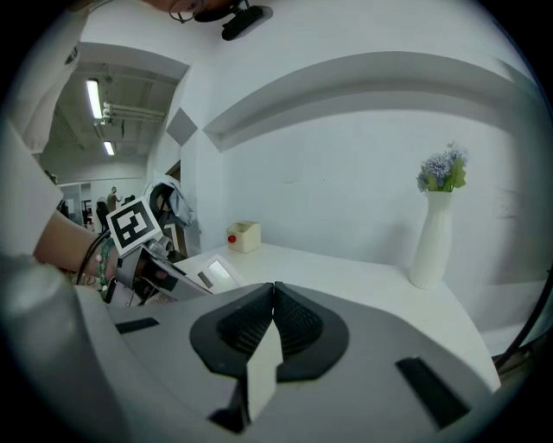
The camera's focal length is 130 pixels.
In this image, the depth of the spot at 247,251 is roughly 49 cm.
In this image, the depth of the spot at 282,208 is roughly 65 cm.
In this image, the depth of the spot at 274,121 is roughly 59 cm.
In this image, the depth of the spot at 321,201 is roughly 53 cm.
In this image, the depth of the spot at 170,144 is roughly 134 cm.
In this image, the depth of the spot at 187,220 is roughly 64 cm.
